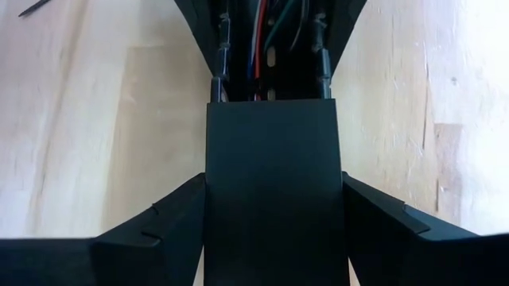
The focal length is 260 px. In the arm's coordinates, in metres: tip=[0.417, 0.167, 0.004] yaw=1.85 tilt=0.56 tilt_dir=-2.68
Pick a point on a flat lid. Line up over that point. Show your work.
Flat lid: pixel (273, 198)
Where the gripper would land: (280, 187)
Offset right in the picture ≈ -0.002 m
Offset up in the picture ≈ -0.004 m
Picture right, in the arm's axes = (cos(yaw), sin(yaw)) = (cos(1.85), sin(1.85)) = (-0.276, 0.961)
Picture up, in the arm's axes = (-sin(yaw), cos(yaw)) = (-0.961, -0.276)
Move = offset right × picture right + offset up × picture up = -0.002 × (-0.276, 0.961) + (-0.004) × (-0.961, -0.276) = (0.004, -0.001) m
Goal = tip + move = (0.417, 0.167) + (0.004, -0.001) = (0.421, 0.166) m
Length of the move = √(0.004² + (-0.001)²) = 0.004 m
Lined up to begin with (within 0.02 m)? 0.004 < 0.02, so yes
